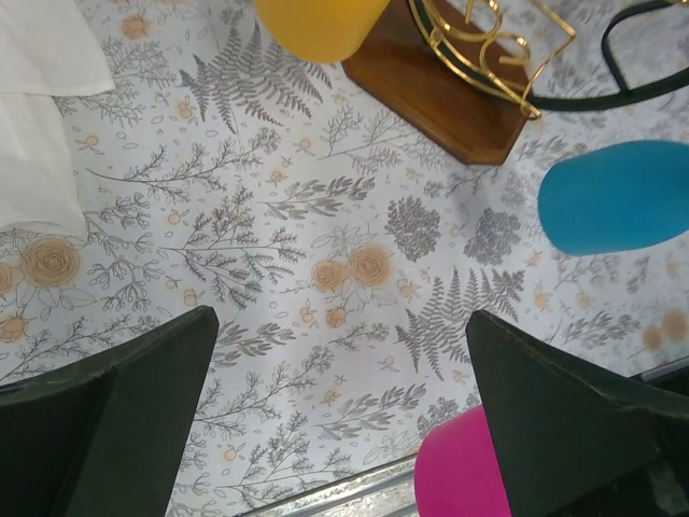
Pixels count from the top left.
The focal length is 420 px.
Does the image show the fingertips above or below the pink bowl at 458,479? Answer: Above
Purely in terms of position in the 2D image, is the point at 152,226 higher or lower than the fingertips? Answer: Higher
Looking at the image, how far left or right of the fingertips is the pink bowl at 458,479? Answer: Right by 51mm
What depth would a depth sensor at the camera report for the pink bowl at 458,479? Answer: Approx. 178mm
